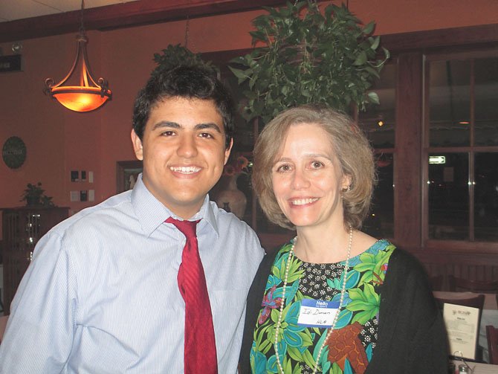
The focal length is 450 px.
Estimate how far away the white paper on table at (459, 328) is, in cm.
191.1
